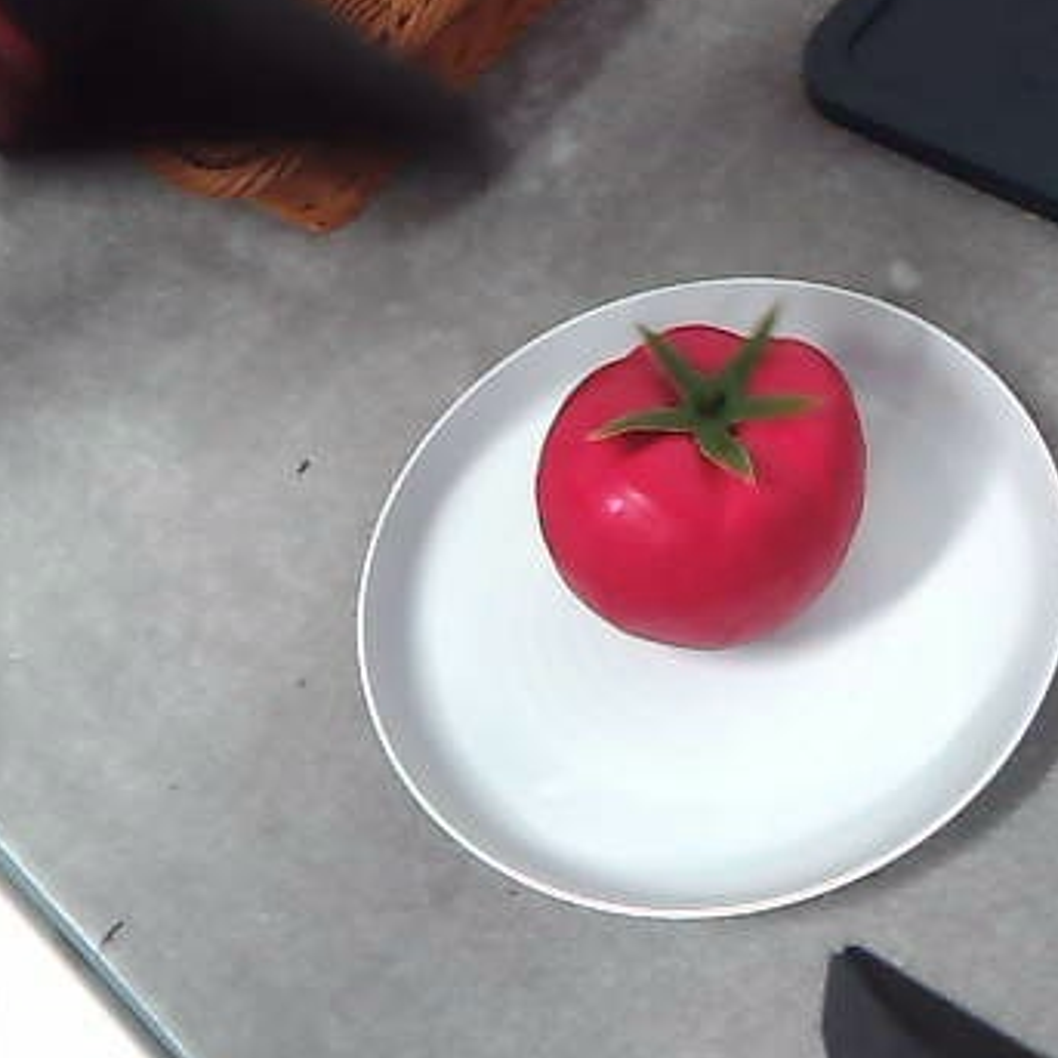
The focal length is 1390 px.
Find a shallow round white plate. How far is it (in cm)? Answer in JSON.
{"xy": [636, 775], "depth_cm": 36.6}
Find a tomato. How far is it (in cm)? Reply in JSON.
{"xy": [704, 458], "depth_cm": 31.8}
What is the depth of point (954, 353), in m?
0.364
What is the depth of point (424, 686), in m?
0.395
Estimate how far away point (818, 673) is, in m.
0.359
